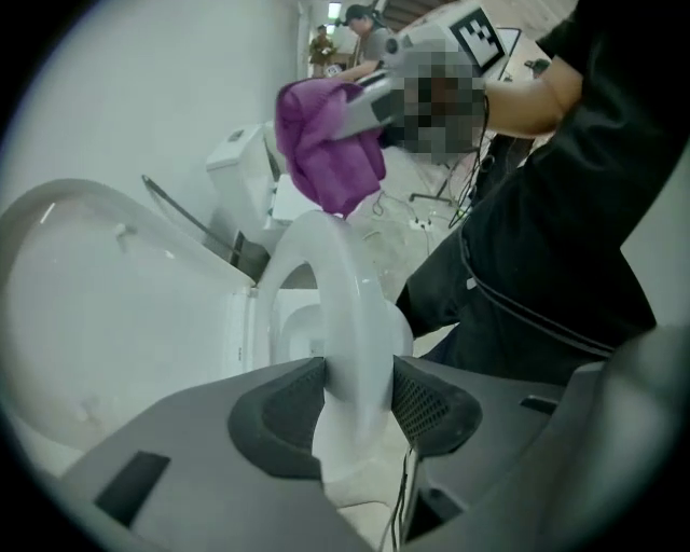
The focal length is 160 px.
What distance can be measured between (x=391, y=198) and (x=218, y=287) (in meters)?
1.52

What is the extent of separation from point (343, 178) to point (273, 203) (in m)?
0.80

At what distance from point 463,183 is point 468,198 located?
44.2 centimetres

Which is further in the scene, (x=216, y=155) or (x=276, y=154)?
(x=276, y=154)

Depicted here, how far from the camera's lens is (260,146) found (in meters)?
0.57

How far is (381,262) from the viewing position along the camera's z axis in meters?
1.14

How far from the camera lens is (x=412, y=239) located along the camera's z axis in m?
1.25

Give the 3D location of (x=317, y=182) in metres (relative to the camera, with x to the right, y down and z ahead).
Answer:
(-0.029, -0.081, 0.130)

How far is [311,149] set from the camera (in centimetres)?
10.6

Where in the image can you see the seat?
(347, 281)

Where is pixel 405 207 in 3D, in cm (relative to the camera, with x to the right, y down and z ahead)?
(50.8, -63.2, 140.8)

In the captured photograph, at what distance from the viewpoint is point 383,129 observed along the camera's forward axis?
130 millimetres

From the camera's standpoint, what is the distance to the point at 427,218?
4.478 ft

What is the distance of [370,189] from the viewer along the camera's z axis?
15.6 cm

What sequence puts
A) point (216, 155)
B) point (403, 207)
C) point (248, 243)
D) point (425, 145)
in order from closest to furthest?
1. point (425, 145)
2. point (216, 155)
3. point (248, 243)
4. point (403, 207)

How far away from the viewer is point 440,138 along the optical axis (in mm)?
123

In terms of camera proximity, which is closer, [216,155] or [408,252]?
[216,155]

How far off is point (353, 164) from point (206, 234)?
97.1 centimetres
